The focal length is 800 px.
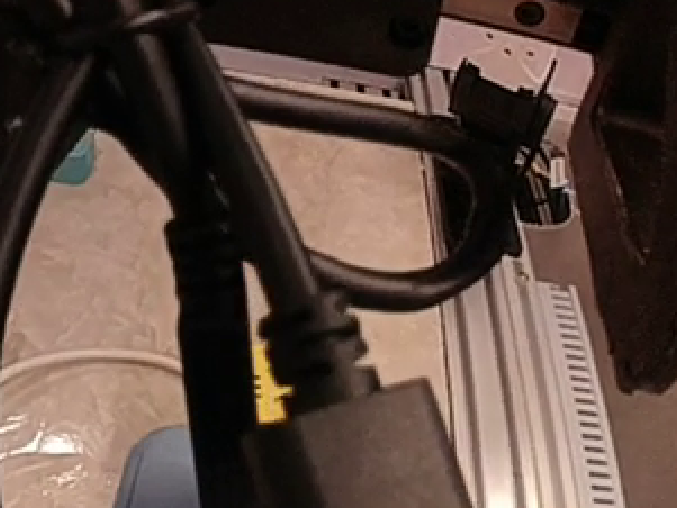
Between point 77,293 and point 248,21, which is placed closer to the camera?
point 248,21

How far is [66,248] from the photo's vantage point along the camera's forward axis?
58.7cm

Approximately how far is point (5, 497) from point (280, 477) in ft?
1.454

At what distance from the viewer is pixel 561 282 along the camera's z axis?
2.237 ft

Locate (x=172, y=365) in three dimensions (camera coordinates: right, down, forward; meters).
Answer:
(-0.111, 0.075, 0.522)

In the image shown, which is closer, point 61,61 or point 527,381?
point 61,61

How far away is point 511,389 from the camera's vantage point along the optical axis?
58.1 cm

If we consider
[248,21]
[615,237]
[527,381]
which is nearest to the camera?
[615,237]

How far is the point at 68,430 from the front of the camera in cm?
47.3

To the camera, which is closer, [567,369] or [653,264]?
[653,264]

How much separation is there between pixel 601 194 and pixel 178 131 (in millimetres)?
63

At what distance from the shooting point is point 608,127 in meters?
0.117

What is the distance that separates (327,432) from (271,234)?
0.059 ft

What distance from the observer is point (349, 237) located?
666mm

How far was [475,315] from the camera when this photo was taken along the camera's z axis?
630 millimetres

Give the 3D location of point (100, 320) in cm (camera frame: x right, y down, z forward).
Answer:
(-16.8, 4.7, 54.5)

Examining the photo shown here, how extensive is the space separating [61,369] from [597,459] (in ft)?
1.261

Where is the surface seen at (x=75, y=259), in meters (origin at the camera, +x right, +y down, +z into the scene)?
(-0.199, 0.004, 0.581)

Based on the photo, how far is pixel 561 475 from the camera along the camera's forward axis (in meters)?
0.532

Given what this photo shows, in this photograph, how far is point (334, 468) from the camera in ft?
0.197

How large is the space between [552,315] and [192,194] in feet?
1.996

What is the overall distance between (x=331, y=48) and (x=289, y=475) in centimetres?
9.9

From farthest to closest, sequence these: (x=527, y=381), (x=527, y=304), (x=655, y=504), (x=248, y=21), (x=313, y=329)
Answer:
(x=527, y=304)
(x=527, y=381)
(x=655, y=504)
(x=248, y=21)
(x=313, y=329)
